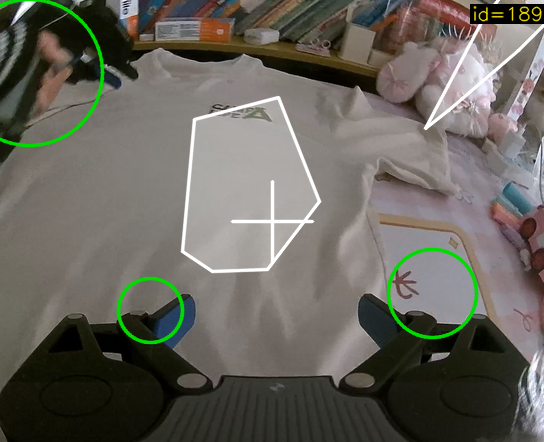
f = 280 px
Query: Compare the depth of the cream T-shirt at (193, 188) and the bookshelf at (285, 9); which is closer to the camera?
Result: The cream T-shirt.
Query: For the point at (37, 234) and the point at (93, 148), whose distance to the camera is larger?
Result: The point at (93, 148).
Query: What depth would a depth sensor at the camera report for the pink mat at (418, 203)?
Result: 288 mm.
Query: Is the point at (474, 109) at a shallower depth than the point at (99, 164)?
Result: Nope.
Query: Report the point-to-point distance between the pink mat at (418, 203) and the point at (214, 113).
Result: 260 mm.
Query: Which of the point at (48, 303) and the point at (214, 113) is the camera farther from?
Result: The point at (214, 113).
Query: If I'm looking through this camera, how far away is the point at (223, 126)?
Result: 313 mm.
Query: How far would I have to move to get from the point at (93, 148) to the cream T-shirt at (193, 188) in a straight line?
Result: 142 mm.
